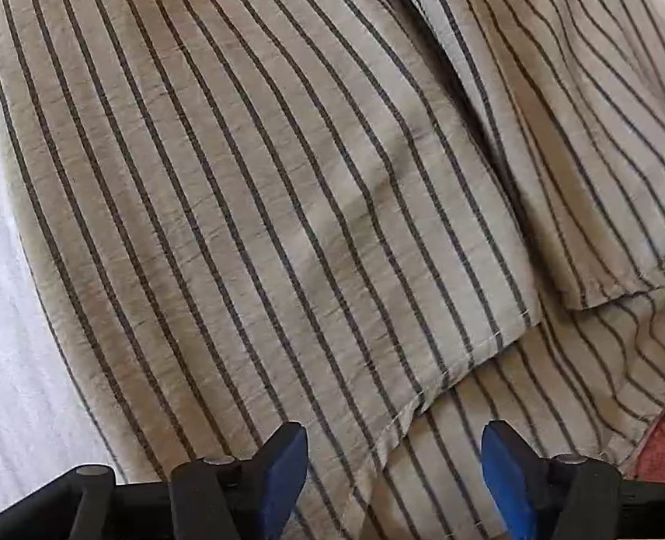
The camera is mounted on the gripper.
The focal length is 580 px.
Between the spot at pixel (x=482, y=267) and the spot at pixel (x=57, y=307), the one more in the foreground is the spot at pixel (x=57, y=307).
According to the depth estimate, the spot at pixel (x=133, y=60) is 0.204 m from the camera.
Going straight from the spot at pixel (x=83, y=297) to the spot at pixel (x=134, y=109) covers 0.071 m.
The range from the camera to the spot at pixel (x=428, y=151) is 0.217 m.
